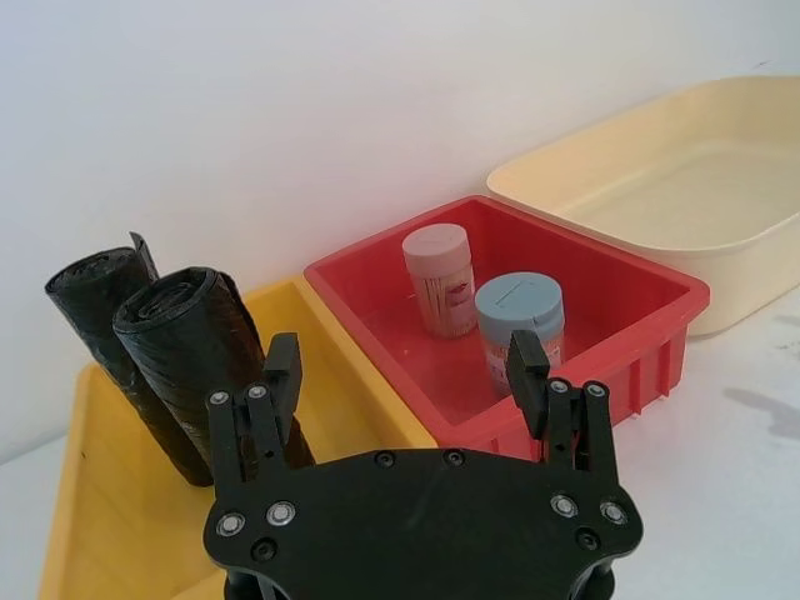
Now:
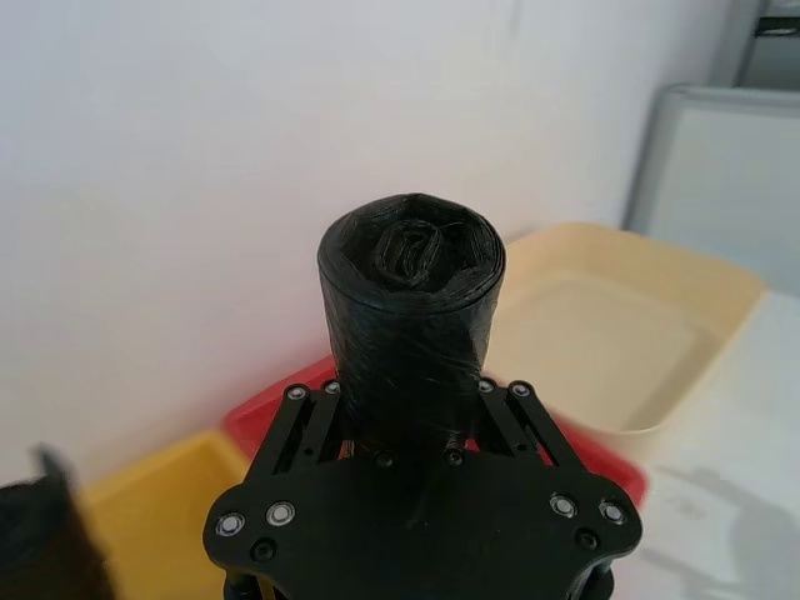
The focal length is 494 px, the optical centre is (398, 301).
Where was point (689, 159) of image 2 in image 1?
out of view
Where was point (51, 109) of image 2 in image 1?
[103, 34]
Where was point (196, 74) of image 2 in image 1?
out of view
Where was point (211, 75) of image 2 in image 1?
out of view
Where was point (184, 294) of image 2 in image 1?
[234, 185]
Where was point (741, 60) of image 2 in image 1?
out of view
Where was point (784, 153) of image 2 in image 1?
out of view
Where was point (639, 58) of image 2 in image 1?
out of view
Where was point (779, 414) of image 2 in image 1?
out of view
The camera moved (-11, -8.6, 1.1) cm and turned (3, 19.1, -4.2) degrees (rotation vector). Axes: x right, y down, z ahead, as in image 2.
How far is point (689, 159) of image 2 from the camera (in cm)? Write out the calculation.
In image 1: out of view, so can't triangulate
Estimated depth ≈ 82.2 cm
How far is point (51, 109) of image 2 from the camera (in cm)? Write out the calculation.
In image 1: (103, 34)
Lens distortion: small
Corrected for the turn = (103, 34) rotated by (-3, -19.1, 4.2) degrees = (-142, -44)
Shift in x = -142 − 51 = -193 px
Pixels from centre = -142 − 398 = -540 px
Depth = (focal length × move right − pixels from centre × move ahead) ÷ shift = (494 × (-11) − (-540) × 1.1) ÷ (-193) = (-5434 − (-594)) ÷ (-193) = -4840 ÷ (-193) = 25.1 cm
